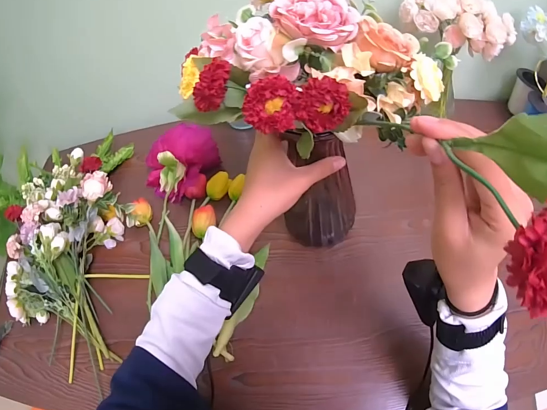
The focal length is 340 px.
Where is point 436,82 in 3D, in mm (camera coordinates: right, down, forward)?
(127, -101, 238)

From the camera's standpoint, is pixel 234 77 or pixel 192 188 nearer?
pixel 234 77

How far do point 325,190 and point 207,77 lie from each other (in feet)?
0.704

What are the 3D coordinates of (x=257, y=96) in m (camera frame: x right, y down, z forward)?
(-0.013, -0.080, 0.241)

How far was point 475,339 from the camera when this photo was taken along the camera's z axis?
0.220 metres

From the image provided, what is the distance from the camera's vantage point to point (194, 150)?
21.76 inches

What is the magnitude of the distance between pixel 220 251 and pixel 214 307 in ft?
0.173

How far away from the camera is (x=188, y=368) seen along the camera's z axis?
0.281m

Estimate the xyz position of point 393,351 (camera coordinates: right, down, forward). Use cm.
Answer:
(14.9, 18.3, 38.2)

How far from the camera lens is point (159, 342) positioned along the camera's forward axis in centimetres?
27.7

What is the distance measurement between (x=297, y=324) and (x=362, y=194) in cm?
25.1

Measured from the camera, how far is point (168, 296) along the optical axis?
300 mm

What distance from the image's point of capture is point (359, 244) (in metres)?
0.481

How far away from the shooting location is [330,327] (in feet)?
1.362

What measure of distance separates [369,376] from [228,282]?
0.215 meters

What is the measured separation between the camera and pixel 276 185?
33.4 centimetres

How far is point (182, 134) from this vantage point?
21.96 inches

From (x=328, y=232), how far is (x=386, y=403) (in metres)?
0.235

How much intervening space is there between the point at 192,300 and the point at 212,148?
0.330 meters
